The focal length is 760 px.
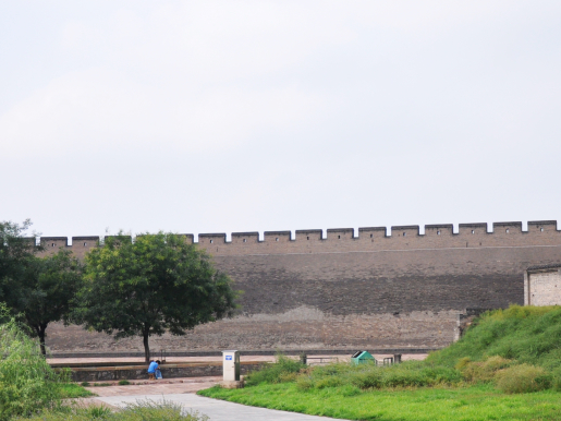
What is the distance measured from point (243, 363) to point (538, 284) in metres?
10.1

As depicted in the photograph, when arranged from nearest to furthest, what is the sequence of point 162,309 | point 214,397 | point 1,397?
point 1,397 < point 214,397 < point 162,309

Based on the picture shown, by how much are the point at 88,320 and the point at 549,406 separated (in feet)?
64.7

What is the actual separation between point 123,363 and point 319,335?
12.4m

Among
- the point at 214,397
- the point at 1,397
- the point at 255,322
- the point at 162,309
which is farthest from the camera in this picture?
the point at 255,322

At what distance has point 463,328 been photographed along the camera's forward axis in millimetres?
23775

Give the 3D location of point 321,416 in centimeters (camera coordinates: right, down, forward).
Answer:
(66, 327, 1181)

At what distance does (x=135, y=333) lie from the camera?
27.9 m

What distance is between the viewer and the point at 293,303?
134 feet

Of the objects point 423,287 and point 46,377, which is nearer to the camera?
point 46,377

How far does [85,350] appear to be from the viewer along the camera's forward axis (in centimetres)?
4105

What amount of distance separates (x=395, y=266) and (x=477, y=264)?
433 centimetres

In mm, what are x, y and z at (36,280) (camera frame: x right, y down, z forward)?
(-8794, 2600, 28319)

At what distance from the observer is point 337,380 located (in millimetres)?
15373

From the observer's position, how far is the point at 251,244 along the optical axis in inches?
1670

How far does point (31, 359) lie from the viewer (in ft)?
32.9

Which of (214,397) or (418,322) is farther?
(418,322)

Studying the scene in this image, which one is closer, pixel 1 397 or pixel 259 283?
pixel 1 397

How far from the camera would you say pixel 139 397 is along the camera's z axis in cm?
1641

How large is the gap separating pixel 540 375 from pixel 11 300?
18.9m

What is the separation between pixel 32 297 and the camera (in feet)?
89.6

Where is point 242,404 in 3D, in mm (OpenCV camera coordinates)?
(-738, 3772, 14617)

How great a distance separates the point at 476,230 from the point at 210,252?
14.7 meters
